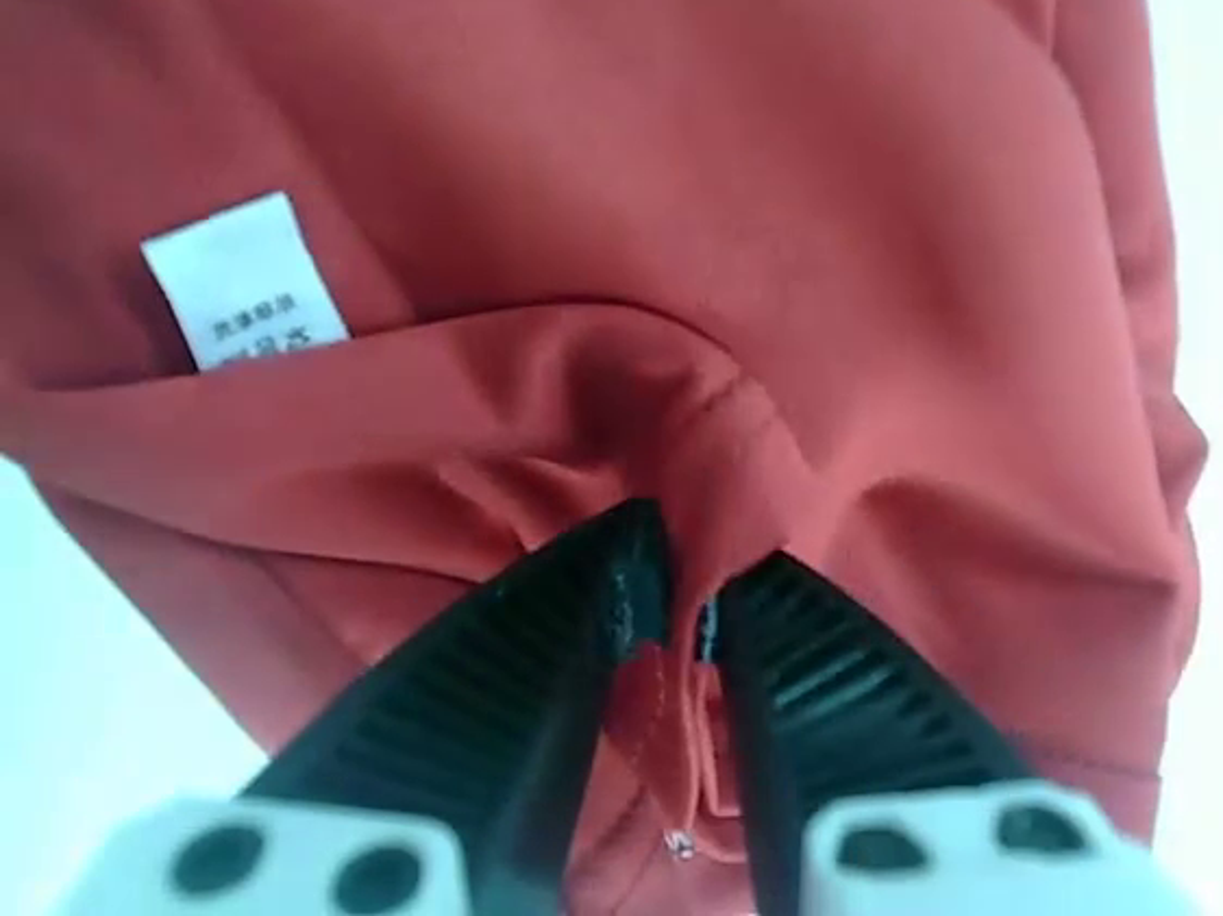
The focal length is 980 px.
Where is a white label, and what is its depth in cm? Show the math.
Position in the image: (246, 286)
Opposite edges: (211, 216), (272, 353)
Apparent span = √((272 − 211)² + (353 − 216)²) = 150 px
True span ≈ 1.9 cm
Depth = focal length × true span ÷ apparent span = 980 × 1.9 ÷ 150 = 12.4 cm
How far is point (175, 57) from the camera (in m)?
0.12
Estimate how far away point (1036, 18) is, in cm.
12.1
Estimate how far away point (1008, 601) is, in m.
0.15
